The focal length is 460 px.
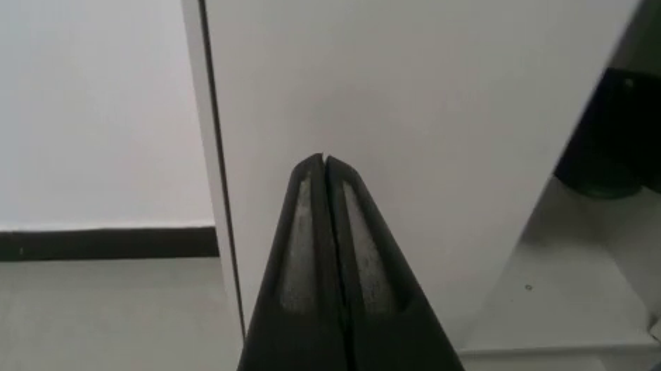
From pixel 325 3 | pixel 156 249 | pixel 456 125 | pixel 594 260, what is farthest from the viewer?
pixel 156 249

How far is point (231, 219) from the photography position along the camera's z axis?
11.66 inches

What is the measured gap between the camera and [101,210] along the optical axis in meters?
0.61

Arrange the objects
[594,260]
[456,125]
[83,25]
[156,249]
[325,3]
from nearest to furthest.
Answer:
[325,3] < [456,125] < [83,25] < [594,260] < [156,249]

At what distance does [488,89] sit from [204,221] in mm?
473

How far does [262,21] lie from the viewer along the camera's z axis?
0.703ft

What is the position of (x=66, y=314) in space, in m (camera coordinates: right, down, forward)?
(-0.360, 0.175, 0.596)

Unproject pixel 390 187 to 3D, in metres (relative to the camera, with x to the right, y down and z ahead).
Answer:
(0.037, 0.001, 0.299)

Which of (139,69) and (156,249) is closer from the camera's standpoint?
(139,69)

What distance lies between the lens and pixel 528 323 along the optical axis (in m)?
0.50

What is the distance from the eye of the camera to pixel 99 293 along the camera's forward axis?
24.52 inches

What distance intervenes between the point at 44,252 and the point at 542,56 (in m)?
0.67

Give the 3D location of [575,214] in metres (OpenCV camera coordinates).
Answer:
(0.308, 0.037, 0.619)

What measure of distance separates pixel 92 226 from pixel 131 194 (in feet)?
0.30

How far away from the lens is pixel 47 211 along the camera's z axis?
599 millimetres

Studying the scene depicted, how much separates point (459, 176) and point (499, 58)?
0.08m

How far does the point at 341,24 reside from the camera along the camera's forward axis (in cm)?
22.2

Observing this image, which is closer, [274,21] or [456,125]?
[274,21]

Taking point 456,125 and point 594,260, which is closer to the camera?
point 456,125

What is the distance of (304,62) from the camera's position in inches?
9.12

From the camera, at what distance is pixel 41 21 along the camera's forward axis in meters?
0.44

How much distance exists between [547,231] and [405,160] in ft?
1.26

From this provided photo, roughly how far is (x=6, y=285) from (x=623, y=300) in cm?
78.5
